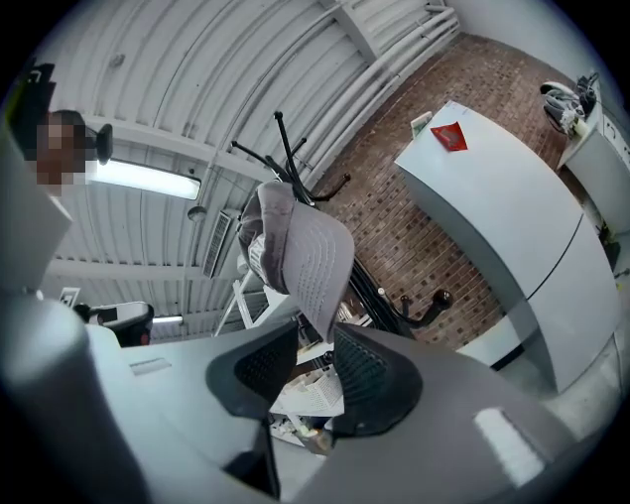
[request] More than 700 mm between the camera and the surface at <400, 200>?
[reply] yes
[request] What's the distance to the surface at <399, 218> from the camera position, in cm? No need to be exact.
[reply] Roughly 112 cm.
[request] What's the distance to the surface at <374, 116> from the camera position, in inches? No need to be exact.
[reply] I'd estimate 49 in.
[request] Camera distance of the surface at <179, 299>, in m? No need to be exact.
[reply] 2.54 m.
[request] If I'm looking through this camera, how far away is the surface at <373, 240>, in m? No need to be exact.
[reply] The surface at <373, 240> sits about 1.26 m away.
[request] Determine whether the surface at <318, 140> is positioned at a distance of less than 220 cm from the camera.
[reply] yes
